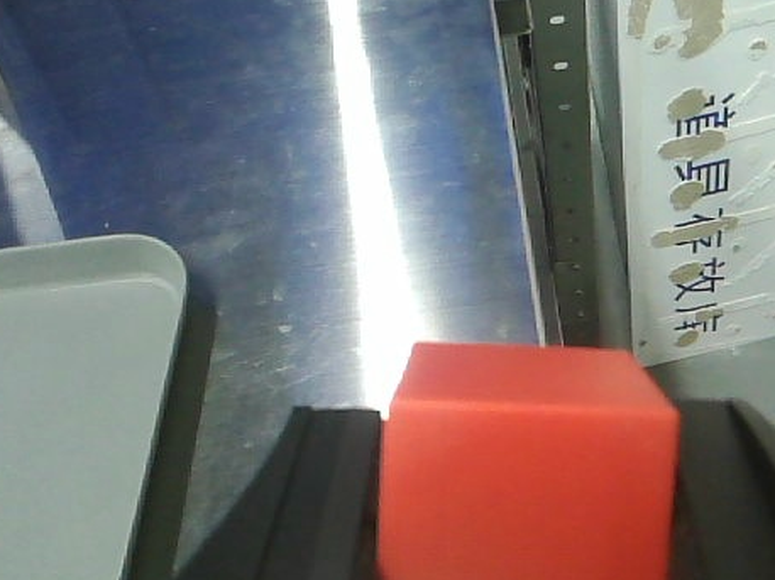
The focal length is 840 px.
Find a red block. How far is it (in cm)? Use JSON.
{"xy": [530, 457], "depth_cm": 9.1}
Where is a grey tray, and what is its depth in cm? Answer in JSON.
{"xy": [80, 317], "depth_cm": 33.0}
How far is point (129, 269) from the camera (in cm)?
33.6
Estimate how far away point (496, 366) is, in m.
0.108
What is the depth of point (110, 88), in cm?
43.3
